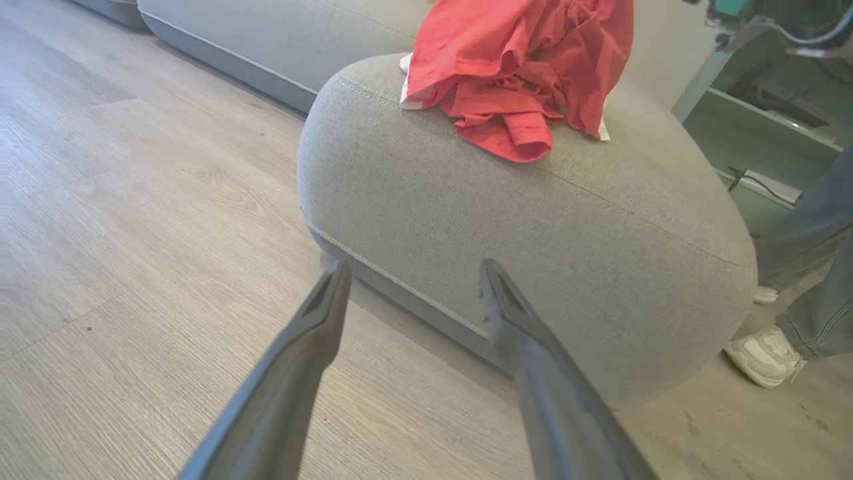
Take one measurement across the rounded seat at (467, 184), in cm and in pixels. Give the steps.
Actual size ≈ 54.7 cm
Endpoints: (306, 120), (750, 296)
Size in the image = √((750 − 306)² + (296 − 120)²) = 478 px
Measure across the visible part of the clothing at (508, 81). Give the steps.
Actual size ≈ 22.7 cm
Endpoints: (405, 81), (618, 81)
Size in the image = 618 − 405 = 213 px
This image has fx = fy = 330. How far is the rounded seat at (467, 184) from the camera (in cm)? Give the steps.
Distance = focal length × actual size ÷ size in the image = 330 × 54.7 ÷ 478 = 37.8 cm
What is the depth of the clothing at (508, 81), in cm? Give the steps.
Distance = focal length × actual size ÷ size in the image = 330 × 22.7 ÷ 213 = 35.2 cm
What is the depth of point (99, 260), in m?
0.492
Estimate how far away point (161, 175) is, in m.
0.673
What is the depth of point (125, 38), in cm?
116.3
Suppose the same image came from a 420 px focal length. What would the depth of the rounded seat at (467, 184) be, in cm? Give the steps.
Distance = focal length × actual size ÷ size in the image = 420 × 54.7 ÷ 478 = 48.1 cm
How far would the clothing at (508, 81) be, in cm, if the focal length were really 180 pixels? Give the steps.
Distance = focal length × actual size ÷ size in the image = 180 × 22.7 ÷ 213 = 19.2 cm
